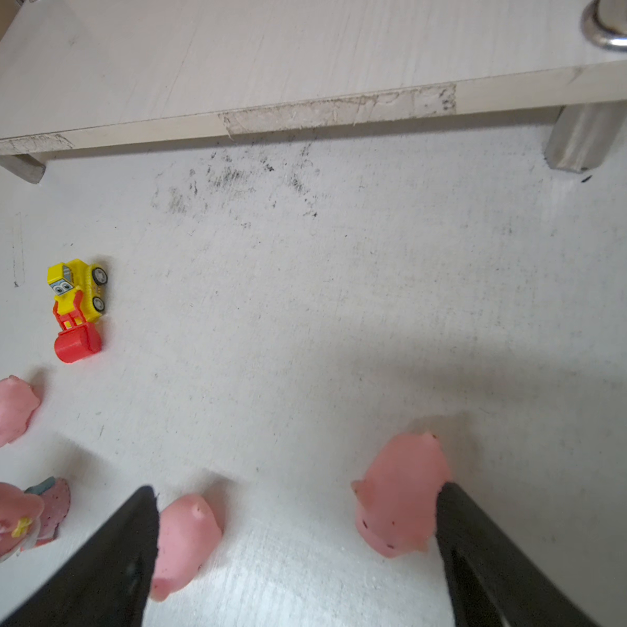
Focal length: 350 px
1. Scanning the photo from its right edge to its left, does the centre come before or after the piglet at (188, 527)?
before
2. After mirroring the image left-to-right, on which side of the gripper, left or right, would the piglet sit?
right
